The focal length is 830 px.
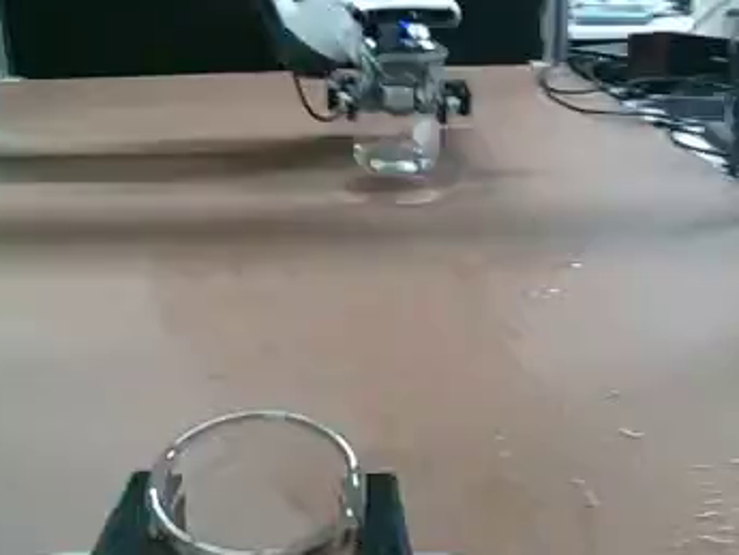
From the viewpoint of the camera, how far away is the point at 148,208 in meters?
0.833

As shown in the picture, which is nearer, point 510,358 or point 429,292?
point 510,358

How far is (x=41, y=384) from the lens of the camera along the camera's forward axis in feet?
1.651

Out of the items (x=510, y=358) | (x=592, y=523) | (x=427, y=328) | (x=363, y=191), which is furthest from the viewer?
(x=363, y=191)

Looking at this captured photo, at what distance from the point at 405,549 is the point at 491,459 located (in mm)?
315

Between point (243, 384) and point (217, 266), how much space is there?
0.202 meters

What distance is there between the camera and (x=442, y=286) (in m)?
0.640

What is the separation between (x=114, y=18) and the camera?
163.3cm

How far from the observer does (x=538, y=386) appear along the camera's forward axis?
1.637 feet

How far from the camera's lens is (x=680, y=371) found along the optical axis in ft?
1.688

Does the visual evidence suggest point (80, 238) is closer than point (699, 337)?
No

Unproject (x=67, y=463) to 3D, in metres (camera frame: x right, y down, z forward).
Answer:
(-0.157, 0.097, 0.428)

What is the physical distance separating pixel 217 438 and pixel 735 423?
375 millimetres

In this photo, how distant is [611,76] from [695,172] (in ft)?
1.757

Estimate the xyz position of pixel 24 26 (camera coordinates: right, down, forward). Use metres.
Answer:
(-0.717, -0.521, 1.645)

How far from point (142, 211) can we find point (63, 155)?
1.005ft

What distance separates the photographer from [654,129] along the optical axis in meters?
1.123

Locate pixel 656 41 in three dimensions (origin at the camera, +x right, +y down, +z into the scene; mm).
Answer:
(444, -367, 1293)

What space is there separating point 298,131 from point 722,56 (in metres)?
0.679

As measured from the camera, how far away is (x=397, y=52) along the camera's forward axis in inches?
34.20

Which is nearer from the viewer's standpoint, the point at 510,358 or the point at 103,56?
the point at 510,358

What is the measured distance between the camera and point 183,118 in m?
1.258

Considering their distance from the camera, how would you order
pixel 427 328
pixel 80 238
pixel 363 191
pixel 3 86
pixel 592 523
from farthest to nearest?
pixel 3 86 > pixel 363 191 > pixel 80 238 > pixel 427 328 > pixel 592 523
